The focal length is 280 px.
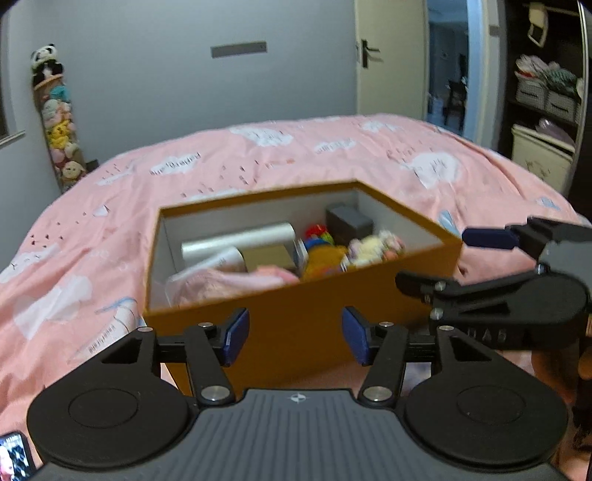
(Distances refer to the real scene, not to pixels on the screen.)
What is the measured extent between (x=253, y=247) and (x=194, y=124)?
1931mm

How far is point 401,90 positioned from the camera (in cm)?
212.1

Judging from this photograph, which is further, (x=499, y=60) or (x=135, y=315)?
(x=499, y=60)

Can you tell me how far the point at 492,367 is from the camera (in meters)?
0.060

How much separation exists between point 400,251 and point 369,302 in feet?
0.367

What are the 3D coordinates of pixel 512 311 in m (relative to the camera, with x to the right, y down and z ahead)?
(0.095, 0.028, 0.093)

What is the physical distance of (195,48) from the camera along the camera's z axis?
155.4cm

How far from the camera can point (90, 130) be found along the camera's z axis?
5.144 ft

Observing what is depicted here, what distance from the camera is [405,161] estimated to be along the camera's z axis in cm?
70.0

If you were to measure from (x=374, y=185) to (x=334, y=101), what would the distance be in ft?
6.394

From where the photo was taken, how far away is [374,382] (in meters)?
0.065

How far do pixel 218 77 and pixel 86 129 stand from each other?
1.133 m

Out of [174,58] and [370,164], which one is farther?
[174,58]

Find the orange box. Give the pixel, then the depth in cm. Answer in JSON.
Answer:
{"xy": [296, 325], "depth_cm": 20.7}

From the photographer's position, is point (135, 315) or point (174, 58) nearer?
point (135, 315)

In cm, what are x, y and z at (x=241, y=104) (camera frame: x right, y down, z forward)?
(-43.3, -112.3, 192.2)

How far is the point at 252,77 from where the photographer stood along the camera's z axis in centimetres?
182.8

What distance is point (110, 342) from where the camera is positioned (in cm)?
24.6
